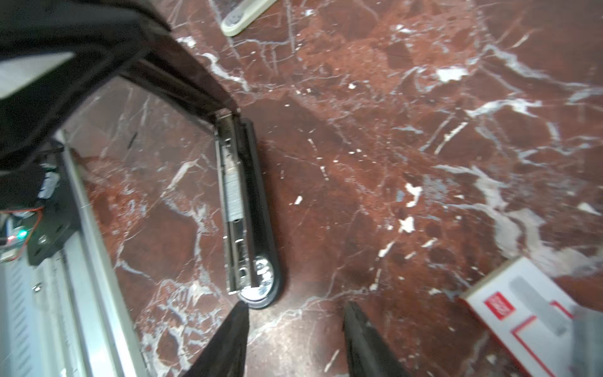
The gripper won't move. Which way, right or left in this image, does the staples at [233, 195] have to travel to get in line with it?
Right.

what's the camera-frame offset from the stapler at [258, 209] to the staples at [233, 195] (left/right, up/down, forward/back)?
0.6 inches left, 0.4 inches up and 0.5 inches back.

